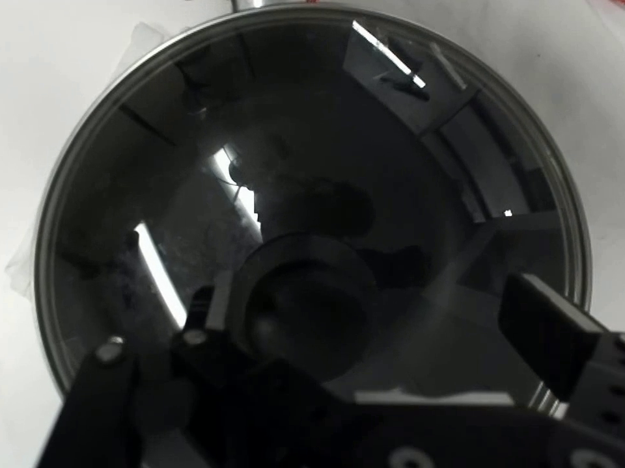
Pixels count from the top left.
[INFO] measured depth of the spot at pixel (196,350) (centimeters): 10.8
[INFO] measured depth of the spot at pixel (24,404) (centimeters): 35.6
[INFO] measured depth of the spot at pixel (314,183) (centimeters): 31.3
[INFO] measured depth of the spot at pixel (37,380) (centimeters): 35.3
